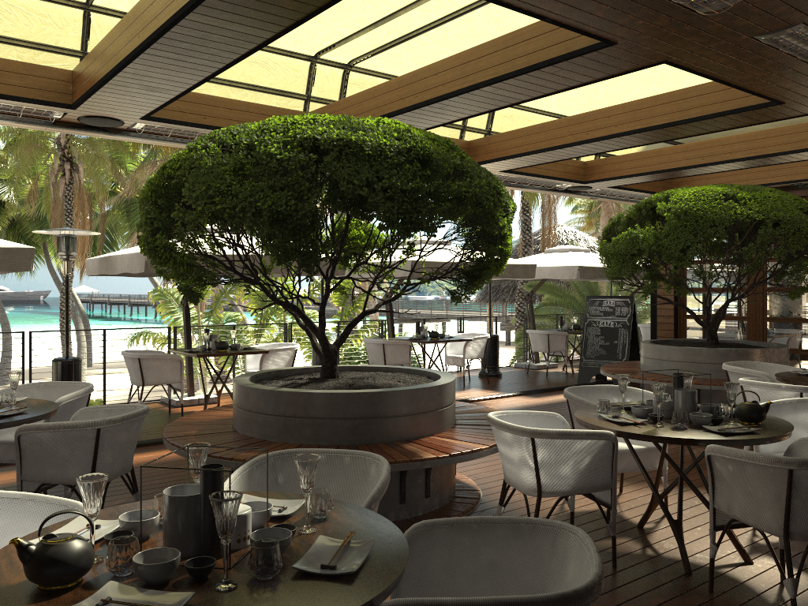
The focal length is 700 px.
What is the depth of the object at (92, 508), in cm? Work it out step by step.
Edge pixels: (100, 472), (95, 563)
True span: about 24.9 cm
Apparent span = sqrt((100 - 95)^2 + (563 - 472)^2) = 91 px
Depth = focal length * true span / apparent span = 700 * 24.9 / 91 = 191.5 cm
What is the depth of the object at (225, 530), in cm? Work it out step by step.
Edge pixels: (226, 491), (220, 592)
True span: about 25.2 cm
Apparent span = sqrt((226 - 220)^2 + (592 - 491)^2) = 101 px
Depth = focal length * true span / apparent span = 700 * 25.2 / 101 = 174.7 cm
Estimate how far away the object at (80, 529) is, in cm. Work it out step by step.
Edge pixels: (30, 541), (118, 522)
True span: about 26.5 cm
Apparent span = sqrt((118 - 30)^2 + (541 - 522)^2) = 90 px
Depth = focal length * true span / apparent span = 700 * 26.5 / 90 = 206.1 cm
